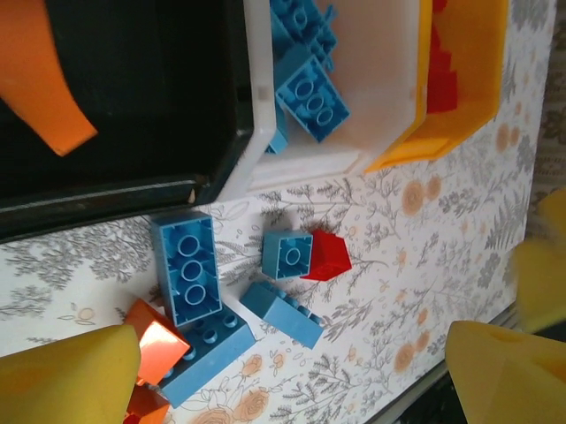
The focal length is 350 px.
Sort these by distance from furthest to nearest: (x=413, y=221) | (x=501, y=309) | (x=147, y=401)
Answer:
1. (x=501, y=309)
2. (x=413, y=221)
3. (x=147, y=401)

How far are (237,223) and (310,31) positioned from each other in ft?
0.452

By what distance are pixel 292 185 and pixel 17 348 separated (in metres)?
0.178

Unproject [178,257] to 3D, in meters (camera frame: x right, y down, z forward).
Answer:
(-0.065, 0.027, 0.207)

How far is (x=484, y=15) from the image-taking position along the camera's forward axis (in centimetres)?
27.3

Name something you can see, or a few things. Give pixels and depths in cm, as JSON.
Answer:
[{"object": "orange lego", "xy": [39, 84], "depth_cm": 13.8}, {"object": "white bin", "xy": [258, 97], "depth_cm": 15.0}]

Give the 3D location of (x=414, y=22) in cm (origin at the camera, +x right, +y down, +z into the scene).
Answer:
(7.6, -11.3, 20.3)

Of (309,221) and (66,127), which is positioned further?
(309,221)

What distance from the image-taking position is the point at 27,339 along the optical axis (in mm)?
181

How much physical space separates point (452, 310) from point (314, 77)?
407 millimetres

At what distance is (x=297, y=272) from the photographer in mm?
260

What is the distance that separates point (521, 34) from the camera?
456 millimetres

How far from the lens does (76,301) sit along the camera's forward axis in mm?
192

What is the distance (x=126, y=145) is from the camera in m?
0.190

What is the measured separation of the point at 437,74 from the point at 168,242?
251 millimetres

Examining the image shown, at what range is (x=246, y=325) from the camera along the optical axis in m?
0.228

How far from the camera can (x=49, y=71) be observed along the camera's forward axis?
0.139 metres

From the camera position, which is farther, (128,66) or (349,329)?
(349,329)
